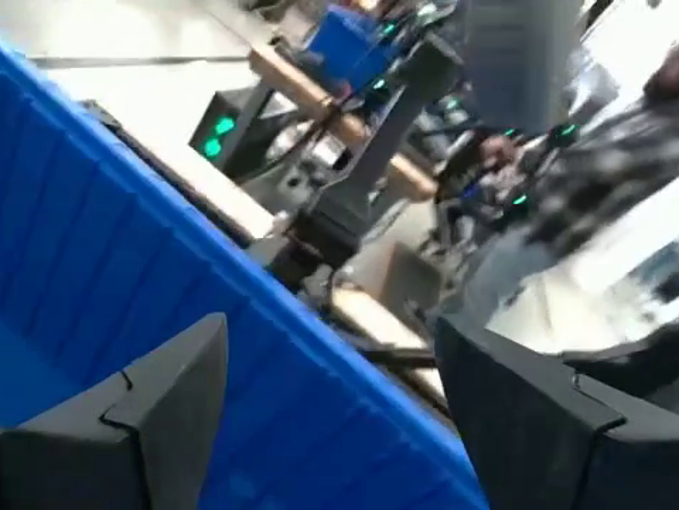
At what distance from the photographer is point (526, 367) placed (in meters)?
0.08

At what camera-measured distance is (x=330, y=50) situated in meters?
1.75

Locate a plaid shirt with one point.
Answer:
(610, 169)

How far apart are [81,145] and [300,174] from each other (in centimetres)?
207.4

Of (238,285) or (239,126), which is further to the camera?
(239,126)

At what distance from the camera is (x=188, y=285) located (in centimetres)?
27.6

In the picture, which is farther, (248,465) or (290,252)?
(290,252)

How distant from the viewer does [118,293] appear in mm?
294

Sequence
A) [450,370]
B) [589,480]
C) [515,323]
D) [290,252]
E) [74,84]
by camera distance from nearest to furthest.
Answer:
[589,480], [450,370], [290,252], [74,84], [515,323]

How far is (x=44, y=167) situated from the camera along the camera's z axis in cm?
28.2

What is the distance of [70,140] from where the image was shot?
27.0 centimetres

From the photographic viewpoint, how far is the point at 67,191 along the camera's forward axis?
0.28 metres

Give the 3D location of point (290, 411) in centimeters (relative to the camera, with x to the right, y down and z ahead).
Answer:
(-3.1, 9.8, 28.6)

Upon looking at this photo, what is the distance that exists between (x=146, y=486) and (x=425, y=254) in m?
3.51

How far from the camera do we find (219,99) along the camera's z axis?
1.82 m

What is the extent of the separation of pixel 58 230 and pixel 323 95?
1290mm

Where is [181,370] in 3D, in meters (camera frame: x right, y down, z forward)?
(-0.025, 0.019, 0.072)

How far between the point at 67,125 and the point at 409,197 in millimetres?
1324
